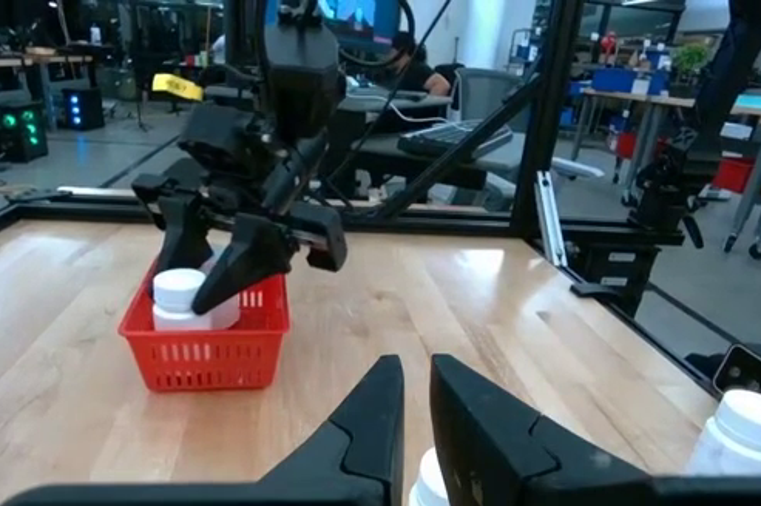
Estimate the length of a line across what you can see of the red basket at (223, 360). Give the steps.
Actual span ≈ 10.8 cm
Opposite edges: (121, 334), (286, 332)
Apparent span = sqrt((286 - 121)^2 + (334 - 332)^2) = 165 px
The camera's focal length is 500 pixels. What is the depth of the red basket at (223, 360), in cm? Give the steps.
Distance from the camera = focal length * actual span / apparent span = 500 * 10.8 / 165 = 32.7 cm
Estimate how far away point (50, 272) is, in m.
0.538
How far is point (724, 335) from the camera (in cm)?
215.3
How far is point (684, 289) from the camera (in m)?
2.729
